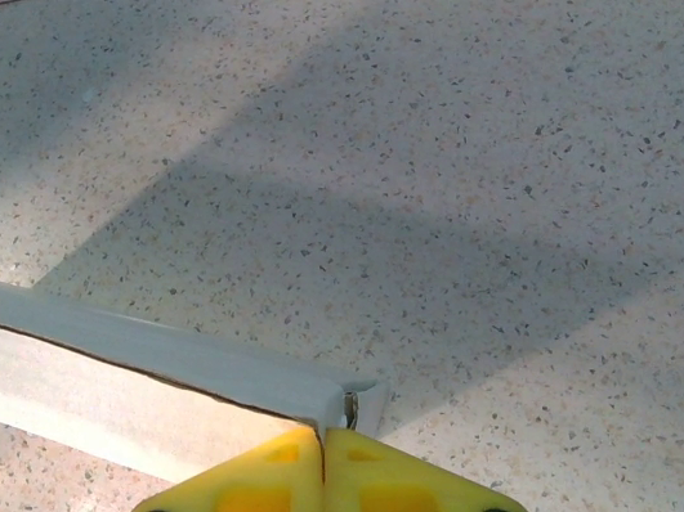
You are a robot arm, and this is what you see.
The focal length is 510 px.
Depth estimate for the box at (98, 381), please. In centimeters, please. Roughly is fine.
10 cm.

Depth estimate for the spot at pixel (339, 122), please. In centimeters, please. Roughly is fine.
27 cm.

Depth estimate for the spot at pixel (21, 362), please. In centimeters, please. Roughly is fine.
11 cm.

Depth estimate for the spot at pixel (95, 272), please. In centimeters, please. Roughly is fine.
26 cm.

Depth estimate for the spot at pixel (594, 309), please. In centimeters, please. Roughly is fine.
23 cm.

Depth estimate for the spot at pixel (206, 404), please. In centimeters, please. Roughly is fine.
9 cm.

